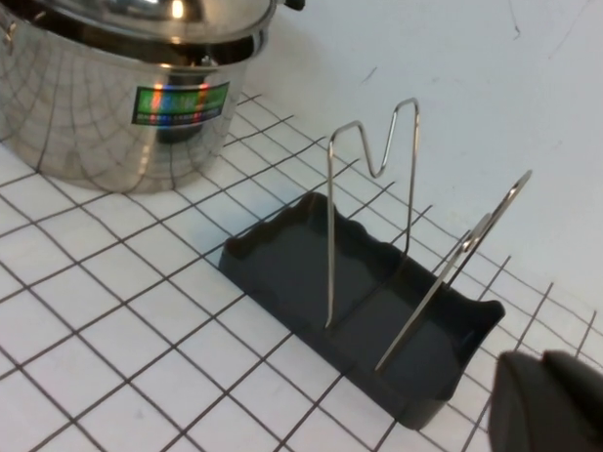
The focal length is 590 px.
What's the camera depth reading for the point at (339, 159)?
1: 0.320 m 2: 2.886 m 3: 1.386 m 4: 0.666 m
4
What's the camera depth reading for the rack located at (285, 258)?
1: 0.245 m 2: 2.194 m 3: 1.056 m 4: 0.508 m
4
What's the camera depth reading for the pot located at (119, 98)?
1: 0.933 m 2: 0.198 m 3: 0.091 m 4: 0.430 m
4
What's the camera depth reading for the point at (147, 392)?
1: 1.095 m 2: 0.372 m 3: 0.217 m 4: 0.638 m
2
What's the camera depth reading for the point at (33, 57)?
1: 0.650 m 2: 0.414 m
2
What's the camera depth reading for the point at (286, 48)?
1: 0.367 m 2: 1.260 m 3: 0.680 m 4: 0.198 m
3
More than 0.45 m between the camera and the point at (372, 102)?
1: Yes 2: No
1
The point at (157, 137) — depth?
1: 0.107 m 2: 0.051 m 3: 0.224 m 4: 0.469 m
4
